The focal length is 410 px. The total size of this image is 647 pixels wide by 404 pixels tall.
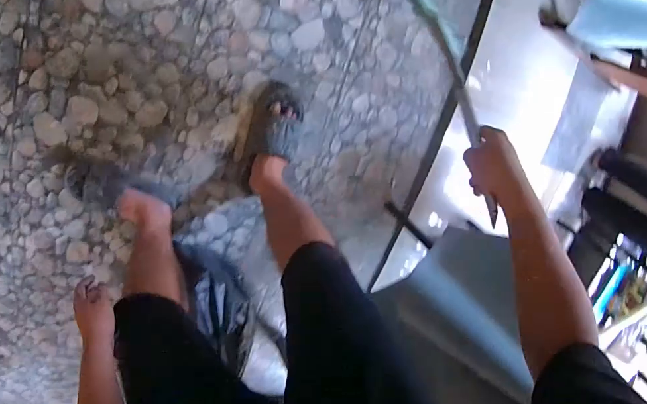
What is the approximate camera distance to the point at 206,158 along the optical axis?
39.52 inches

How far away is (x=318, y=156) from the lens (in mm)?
1132

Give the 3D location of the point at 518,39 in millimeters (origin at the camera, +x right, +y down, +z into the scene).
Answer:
(717, -545, 1253)

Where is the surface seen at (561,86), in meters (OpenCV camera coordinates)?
(1.020, -0.436, 1.457)

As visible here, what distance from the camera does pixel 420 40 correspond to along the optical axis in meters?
1.088

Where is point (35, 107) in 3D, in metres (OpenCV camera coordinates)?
(-0.674, -0.202, 0.767)

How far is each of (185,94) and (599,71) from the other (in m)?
1.684

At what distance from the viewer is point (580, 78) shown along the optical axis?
1.444 meters

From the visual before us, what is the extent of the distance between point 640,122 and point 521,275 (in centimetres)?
219.2

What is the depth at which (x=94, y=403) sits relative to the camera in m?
0.407

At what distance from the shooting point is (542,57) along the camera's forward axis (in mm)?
1340

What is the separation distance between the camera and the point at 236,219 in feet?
3.780

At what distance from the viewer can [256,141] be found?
3.355ft

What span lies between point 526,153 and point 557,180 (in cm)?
37.8

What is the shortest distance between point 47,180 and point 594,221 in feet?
8.424

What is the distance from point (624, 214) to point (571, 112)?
0.961 m

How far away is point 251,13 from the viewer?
86.4 centimetres
